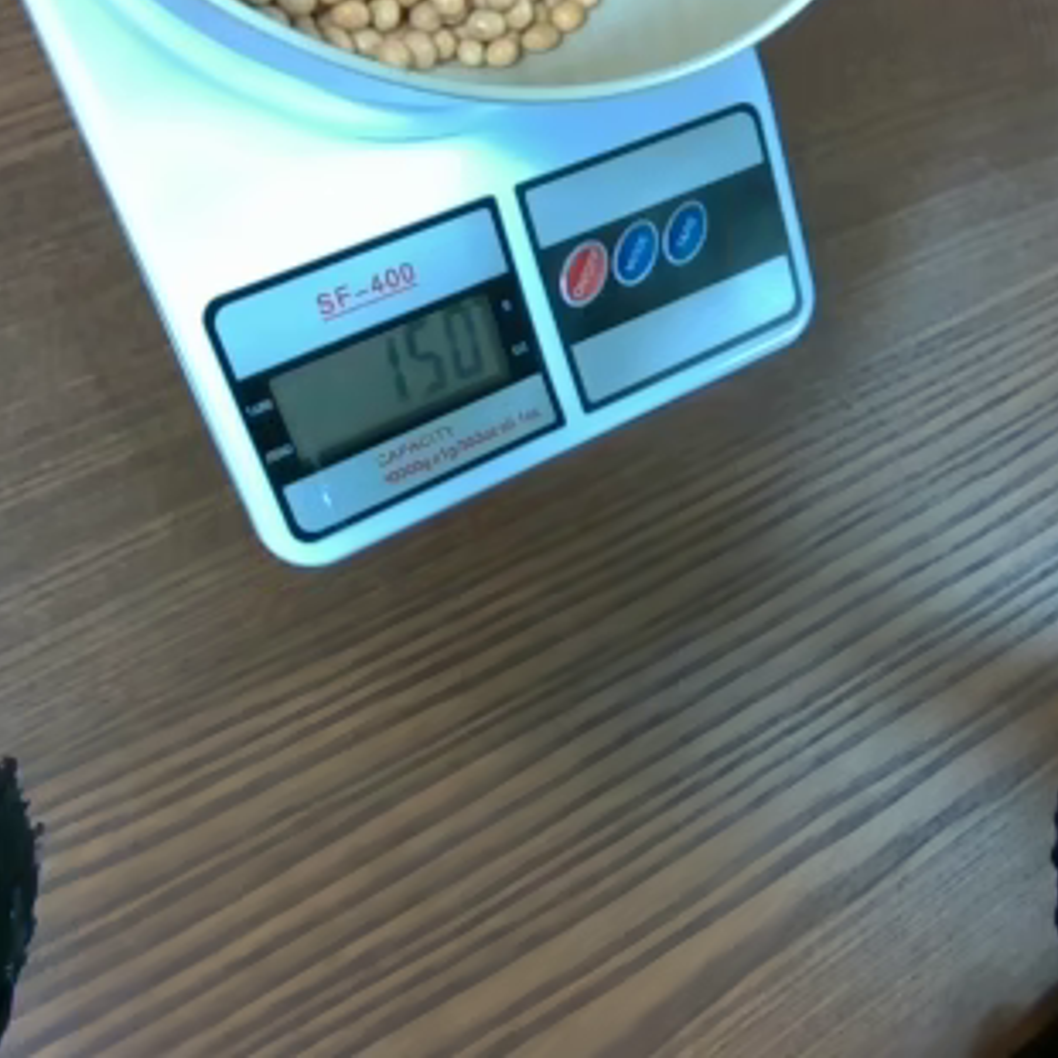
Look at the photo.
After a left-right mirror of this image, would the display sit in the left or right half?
Right.
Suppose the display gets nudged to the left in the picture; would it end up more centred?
No.
